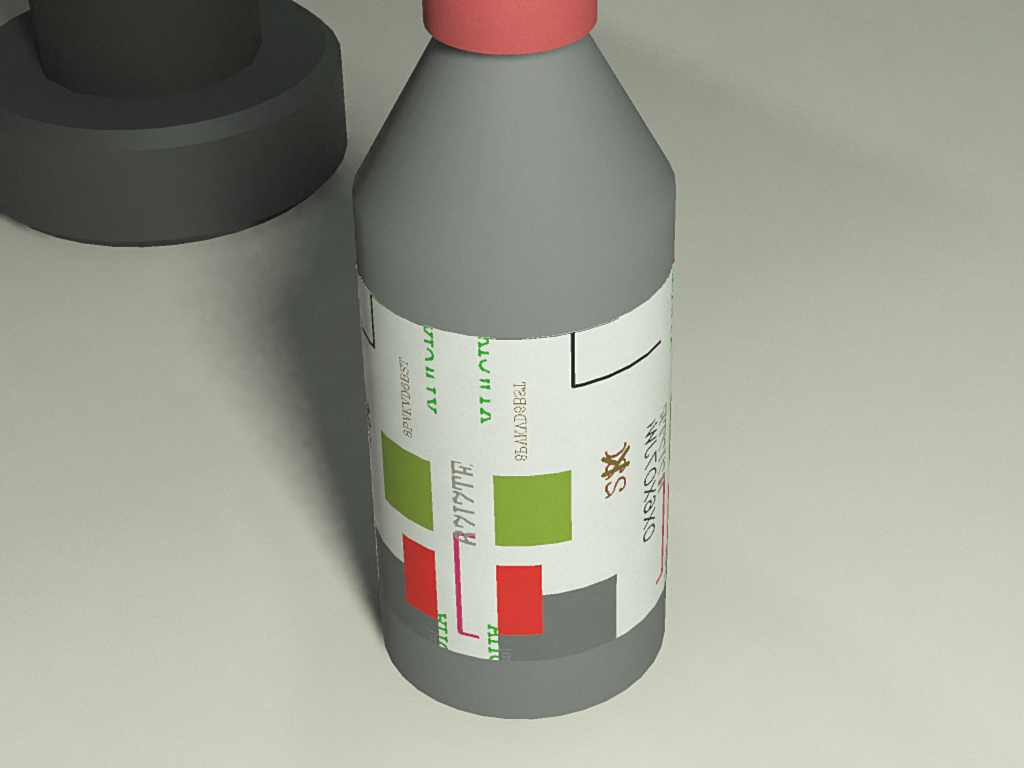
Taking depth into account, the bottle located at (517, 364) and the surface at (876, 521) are 129 mm apart.
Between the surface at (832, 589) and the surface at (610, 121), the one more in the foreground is the surface at (610, 121).
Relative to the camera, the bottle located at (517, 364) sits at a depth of 375 mm.
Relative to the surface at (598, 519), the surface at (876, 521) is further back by 73 mm.
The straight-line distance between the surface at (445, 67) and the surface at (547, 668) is 120 mm.
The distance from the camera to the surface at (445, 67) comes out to 366 mm.
